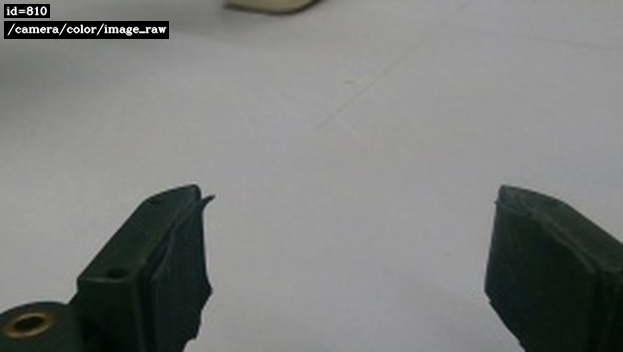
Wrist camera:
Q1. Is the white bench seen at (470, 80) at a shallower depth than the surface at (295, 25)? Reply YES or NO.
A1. YES.

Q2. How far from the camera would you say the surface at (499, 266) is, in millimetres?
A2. 97

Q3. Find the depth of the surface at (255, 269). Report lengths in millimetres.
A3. 181

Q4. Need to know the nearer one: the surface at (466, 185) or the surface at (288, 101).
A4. surface at (466, 185)

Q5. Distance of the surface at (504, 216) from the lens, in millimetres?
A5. 96

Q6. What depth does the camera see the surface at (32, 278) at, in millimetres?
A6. 190

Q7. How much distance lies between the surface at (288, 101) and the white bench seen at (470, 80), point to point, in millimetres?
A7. 94

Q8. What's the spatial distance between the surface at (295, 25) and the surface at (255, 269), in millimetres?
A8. 220

